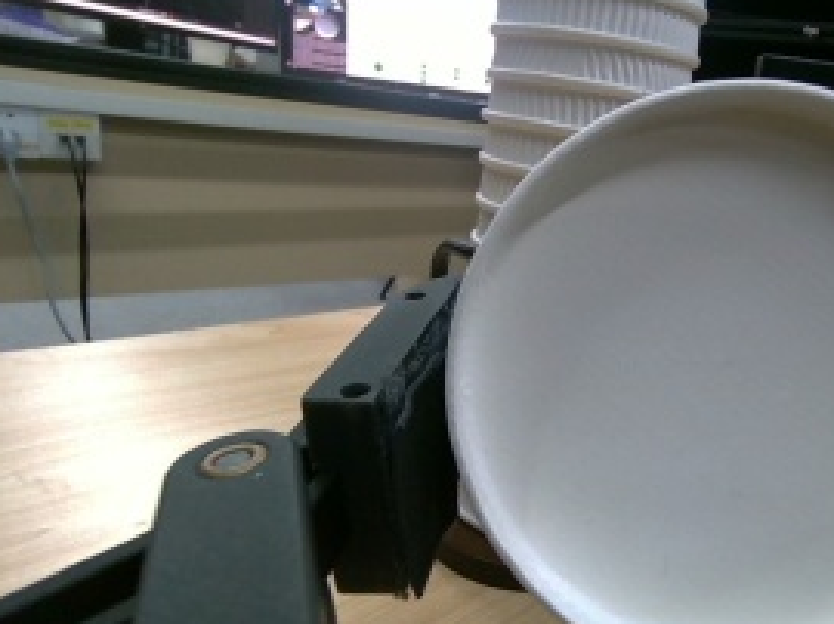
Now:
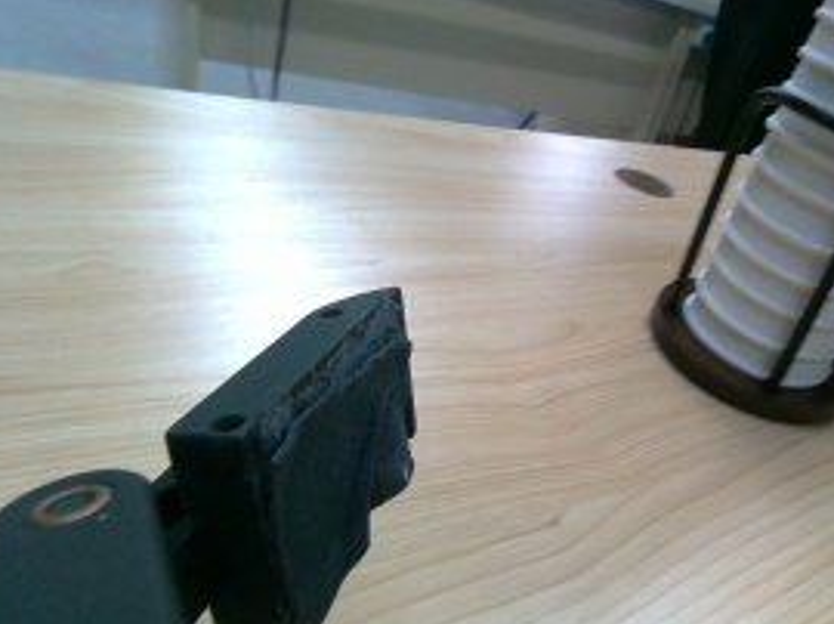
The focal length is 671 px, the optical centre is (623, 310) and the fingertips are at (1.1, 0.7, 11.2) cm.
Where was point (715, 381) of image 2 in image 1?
[478, 566]
